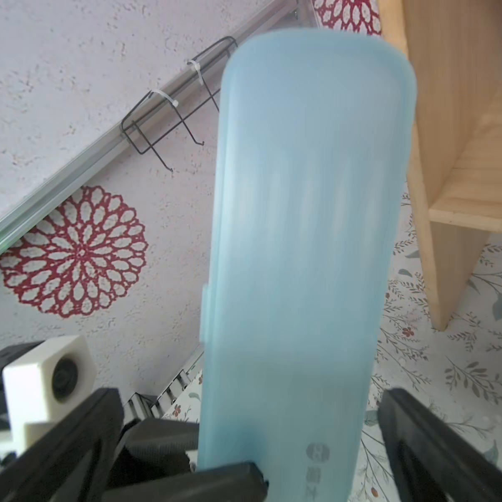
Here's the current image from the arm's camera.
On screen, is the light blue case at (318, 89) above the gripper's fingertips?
Yes.

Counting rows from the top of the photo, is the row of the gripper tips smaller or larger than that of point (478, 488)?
Smaller.

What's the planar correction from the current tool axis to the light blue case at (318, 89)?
Right by 25 mm, up by 90 mm.

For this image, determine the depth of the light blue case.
107 mm.

